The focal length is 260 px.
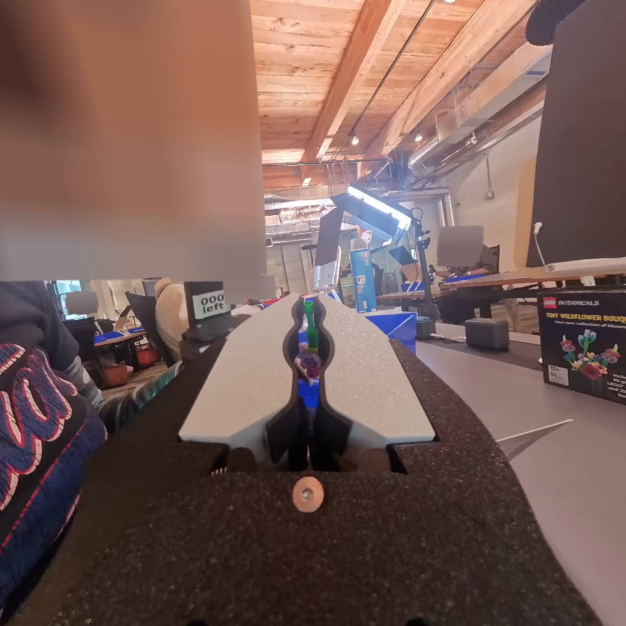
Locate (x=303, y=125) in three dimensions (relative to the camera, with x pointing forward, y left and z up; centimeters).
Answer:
(407.8, 15.4, 290.8)

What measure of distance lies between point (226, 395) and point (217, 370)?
0.43 inches

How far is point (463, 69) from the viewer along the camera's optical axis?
2970 millimetres

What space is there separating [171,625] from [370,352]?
2.86 inches

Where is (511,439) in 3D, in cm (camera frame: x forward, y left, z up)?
(27.3, -20.7, -13.1)

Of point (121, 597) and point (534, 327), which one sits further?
point (534, 327)

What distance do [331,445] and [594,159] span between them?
23.32 inches

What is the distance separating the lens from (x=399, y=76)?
3.404 m

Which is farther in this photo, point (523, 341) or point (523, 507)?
point (523, 341)

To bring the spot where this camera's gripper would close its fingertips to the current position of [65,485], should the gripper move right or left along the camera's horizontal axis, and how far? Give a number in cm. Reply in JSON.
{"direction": "left", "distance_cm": 19.6}

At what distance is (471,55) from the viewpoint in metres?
2.813

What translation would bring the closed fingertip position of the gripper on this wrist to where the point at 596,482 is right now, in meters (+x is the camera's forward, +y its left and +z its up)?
(0.068, -0.231, -0.146)

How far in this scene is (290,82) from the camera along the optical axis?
320.7cm

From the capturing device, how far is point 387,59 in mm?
3110

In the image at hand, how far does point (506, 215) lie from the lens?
4623 millimetres

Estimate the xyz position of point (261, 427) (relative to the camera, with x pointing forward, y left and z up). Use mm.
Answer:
(67, 13, -29)

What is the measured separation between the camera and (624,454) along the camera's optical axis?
23.5cm

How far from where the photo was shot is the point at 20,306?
23.6 centimetres

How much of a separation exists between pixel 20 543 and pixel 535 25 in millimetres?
2119

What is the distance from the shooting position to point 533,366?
444 mm

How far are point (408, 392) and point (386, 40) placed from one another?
4.157m

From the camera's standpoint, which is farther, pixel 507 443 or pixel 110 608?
pixel 507 443

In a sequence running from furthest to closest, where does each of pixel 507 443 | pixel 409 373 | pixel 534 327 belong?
1. pixel 534 327
2. pixel 507 443
3. pixel 409 373

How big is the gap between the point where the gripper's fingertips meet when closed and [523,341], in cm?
64.6

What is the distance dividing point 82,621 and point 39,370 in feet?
0.928

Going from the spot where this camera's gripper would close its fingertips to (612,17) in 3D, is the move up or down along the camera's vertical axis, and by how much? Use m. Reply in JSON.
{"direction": "up", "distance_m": 0.437}

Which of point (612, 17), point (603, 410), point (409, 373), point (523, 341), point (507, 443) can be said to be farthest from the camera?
point (523, 341)
